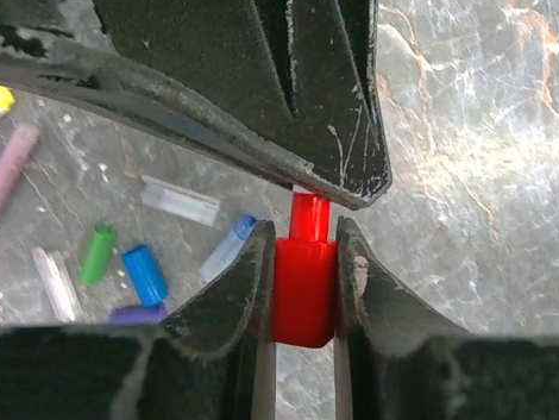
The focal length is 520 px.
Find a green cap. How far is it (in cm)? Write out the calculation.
Pixel: (104, 236)
Endpoints: (89, 284), (107, 226)
Size in pixels = √((107 − 89)² + (284 − 226)²) = 61 px
Physical size ≈ 3.3 cm
Depth = focal length × physical size / size in pixels = 520 × 3.3 / 61 = 28.1 cm
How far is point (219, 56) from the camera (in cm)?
8.1
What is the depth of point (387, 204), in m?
0.278
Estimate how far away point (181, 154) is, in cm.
27.4
